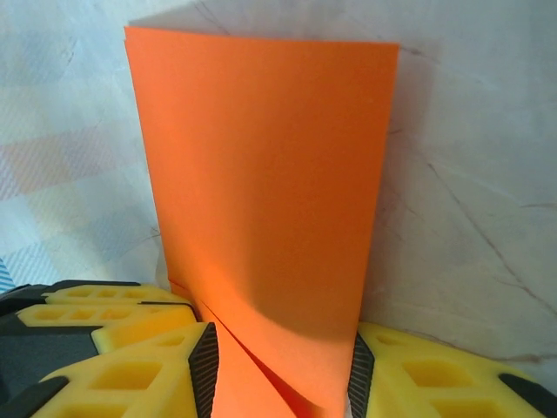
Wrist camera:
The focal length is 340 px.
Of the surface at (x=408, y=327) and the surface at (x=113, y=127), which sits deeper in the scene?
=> surface at (x=113, y=127)
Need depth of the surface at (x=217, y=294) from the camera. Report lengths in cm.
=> 12.6
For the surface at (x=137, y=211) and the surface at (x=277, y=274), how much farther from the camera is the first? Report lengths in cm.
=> 5.4
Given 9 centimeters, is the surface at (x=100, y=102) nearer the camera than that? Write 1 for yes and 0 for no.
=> 0
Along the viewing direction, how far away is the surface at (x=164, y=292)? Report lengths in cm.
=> 15.6
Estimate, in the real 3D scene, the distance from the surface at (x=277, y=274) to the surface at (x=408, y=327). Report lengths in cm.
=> 3.6
